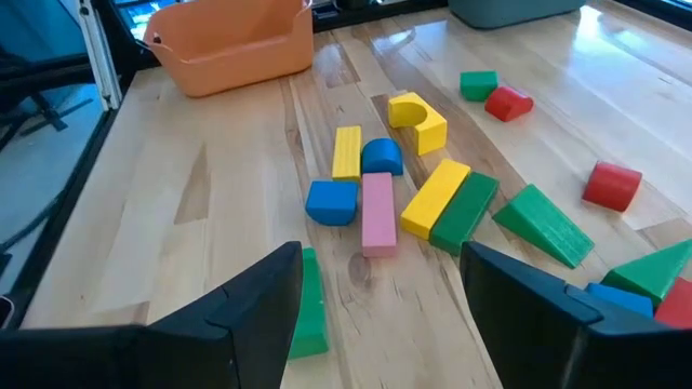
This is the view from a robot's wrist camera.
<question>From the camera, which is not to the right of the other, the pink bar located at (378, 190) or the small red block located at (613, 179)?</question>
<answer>the pink bar</answer>
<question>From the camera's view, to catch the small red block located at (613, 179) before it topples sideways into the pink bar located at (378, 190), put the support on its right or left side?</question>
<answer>left</answer>
